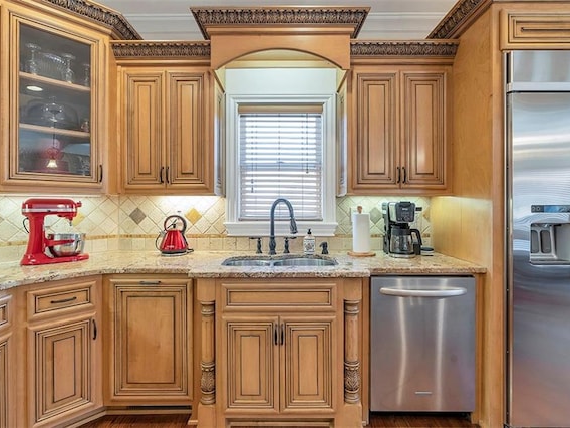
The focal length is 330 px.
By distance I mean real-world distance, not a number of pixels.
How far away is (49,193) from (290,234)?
5.57 feet

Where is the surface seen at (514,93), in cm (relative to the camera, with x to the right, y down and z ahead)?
(127, -66, 185)

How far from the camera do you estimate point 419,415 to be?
213cm

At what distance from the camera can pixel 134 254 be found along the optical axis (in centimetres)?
254

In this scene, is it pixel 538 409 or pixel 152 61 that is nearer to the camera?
pixel 538 409

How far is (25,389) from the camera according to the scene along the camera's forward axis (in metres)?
1.77

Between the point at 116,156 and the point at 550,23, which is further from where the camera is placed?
the point at 116,156

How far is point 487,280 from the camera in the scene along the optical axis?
1.97m

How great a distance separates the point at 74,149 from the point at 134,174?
1.31ft

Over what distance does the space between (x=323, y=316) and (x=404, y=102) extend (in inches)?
62.1

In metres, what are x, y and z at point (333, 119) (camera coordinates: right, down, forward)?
(0.40, -0.78, 2.72)

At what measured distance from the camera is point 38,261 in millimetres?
2083

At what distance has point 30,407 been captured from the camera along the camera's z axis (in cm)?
178

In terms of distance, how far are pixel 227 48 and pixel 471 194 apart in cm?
186

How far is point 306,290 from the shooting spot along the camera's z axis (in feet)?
6.34

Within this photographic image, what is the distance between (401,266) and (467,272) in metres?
0.38

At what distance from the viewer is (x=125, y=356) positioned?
2.05m

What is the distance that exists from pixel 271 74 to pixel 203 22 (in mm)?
699

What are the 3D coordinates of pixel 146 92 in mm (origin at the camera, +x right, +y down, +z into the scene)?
(-1009, -877, 2399)

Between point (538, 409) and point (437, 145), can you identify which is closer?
point (538, 409)

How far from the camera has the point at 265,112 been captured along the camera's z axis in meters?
2.76
